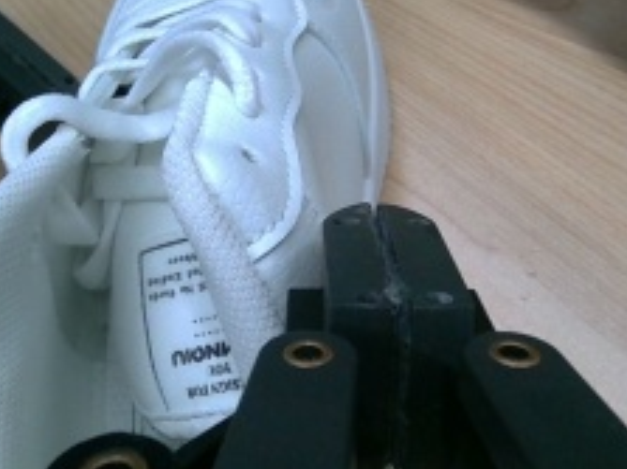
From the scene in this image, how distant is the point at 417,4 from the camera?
24.2 centimetres

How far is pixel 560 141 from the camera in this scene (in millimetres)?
196

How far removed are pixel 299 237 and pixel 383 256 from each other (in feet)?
0.100

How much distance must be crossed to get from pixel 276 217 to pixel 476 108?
0.395 feet

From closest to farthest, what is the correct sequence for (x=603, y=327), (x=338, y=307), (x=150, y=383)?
1. (x=338, y=307)
2. (x=150, y=383)
3. (x=603, y=327)

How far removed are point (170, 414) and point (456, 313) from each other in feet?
0.219

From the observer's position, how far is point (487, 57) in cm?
22.0

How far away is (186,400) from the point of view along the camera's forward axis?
0.118m

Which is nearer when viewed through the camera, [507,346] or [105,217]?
[507,346]

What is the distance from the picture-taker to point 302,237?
4.66 inches

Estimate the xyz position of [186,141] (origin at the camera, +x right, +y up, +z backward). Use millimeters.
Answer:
(-25, 18, -121)

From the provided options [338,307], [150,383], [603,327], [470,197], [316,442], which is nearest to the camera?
[316,442]

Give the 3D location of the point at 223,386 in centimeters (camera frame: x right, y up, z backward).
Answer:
(-1.7, -2.8, -11.5)

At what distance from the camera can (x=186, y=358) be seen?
0.120 m

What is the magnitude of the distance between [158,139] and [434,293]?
7.6 cm

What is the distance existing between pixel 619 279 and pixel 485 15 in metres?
0.114

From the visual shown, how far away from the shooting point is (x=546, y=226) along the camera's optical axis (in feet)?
0.606

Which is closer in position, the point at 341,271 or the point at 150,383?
the point at 341,271

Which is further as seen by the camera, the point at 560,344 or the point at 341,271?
the point at 560,344

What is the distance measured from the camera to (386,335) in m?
0.078

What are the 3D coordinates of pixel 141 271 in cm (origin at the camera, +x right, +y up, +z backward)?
(-3.5, -0.7, -12.6)

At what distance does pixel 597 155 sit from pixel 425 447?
145mm

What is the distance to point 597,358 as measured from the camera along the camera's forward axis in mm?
164
